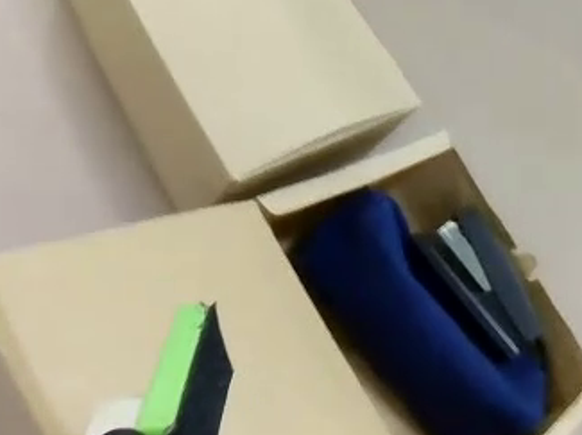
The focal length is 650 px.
Operator: Work out how far the box located at (x=341, y=179) is from the camera's viewpoint.
Robot: I'd say 0.424 metres.
Operator: I need to know: is the stapler located at (x=482, y=276) over 0.3 metres from the camera? (yes/no)
Robot: Yes
Operator: Any idea how far the stapler located at (x=482, y=276) is from the box located at (x=341, y=179)?
Robot: About 0.138 metres.
Operator: Tell me how far it is between point (x=486, y=224) and the pouch located at (x=419, y=307).
Robot: Straight line: 0.100 metres.
Operator: Where along the depth axis is the pouch located at (x=419, y=307), counting from the camera?
Robot: Roughly 0.417 metres.
Operator: How far off is point (x=410, y=355) from whoever took this picture?
Robot: Around 0.425 metres.
Operator: distance from camera to point (x=403, y=29)?
Robot: The depth is 0.649 metres.
Operator: Let me check the distance from point (x=410, y=355) to point (x=77, y=260).
Robot: Just about 0.243 metres.
